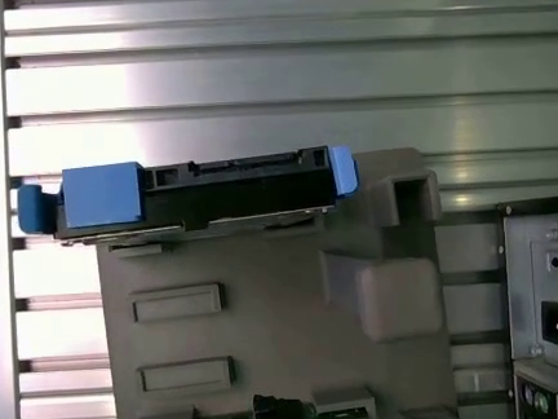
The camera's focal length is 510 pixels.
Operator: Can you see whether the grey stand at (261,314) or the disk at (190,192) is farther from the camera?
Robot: the grey stand
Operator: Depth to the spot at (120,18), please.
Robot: 0.335 meters
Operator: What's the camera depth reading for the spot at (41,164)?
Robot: 0.325 meters
